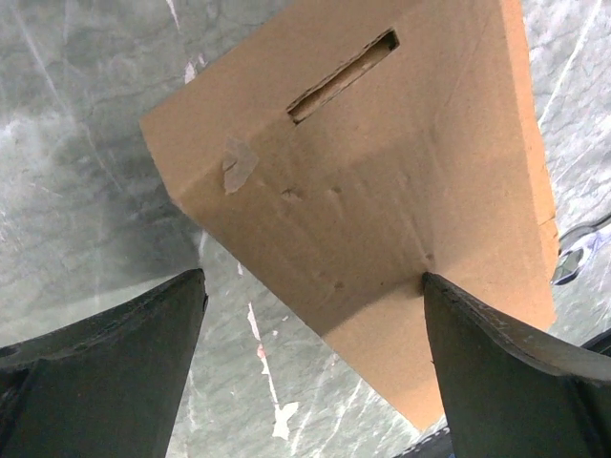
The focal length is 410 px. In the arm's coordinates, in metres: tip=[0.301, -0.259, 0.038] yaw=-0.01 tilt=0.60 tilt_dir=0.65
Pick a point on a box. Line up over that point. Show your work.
Box: pixel (346, 147)
Spot straight below the gripper: (312, 279)
Gap right in the image ≈ -0.002 m
Gap up in the image ≈ 0.057 m
Image right, in the arm's axes = (cos(yaw), sin(yaw)) = (cos(-0.01), sin(-0.01)) = (1.000, -0.010)
Image up, in the arm's axes = (-sin(yaw), cos(yaw)) = (0.010, 1.000)
Move = gap right × image right + gap up × image up = -0.002 × (1.000, -0.010) + 0.057 × (0.010, 1.000) = (-0.001, 0.057) m
New position = tip + move = (0.301, -0.259) + (-0.001, 0.057) = (0.300, -0.202) m
Length of the move = √((-0.001)² + 0.057²) = 0.057 m
Lined up already (within 0.02 m)? 0.057 ≥ 0.02, so no
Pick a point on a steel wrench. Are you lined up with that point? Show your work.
Steel wrench: pixel (584, 239)
Spot straight below the gripper: (312, 279)
Gap right in the image ≈ 0.215 m
Gap up in the image ≈ -0.054 m (measured parallel to the ground, though from here the point appears above the landing spot)
Image right, in the arm's axes = (cos(yaw), sin(yaw)) = (cos(-0.01), sin(-0.01)) = (1.000, -0.010)
Image up, in the arm's axes = (-sin(yaw), cos(yaw)) = (0.010, 1.000)
Move = gap right × image right + gap up × image up = 0.215 × (1.000, -0.010) + (-0.054) × (0.010, 1.000) = (0.214, -0.056) m
New position = tip + move = (0.301, -0.259) + (0.214, -0.056) = (0.515, -0.315) m
Length of the move = √(0.214² + (-0.056)²) = 0.221 m
Lined up (within 0.02 m)? 0.221 ≥ 0.02, so no
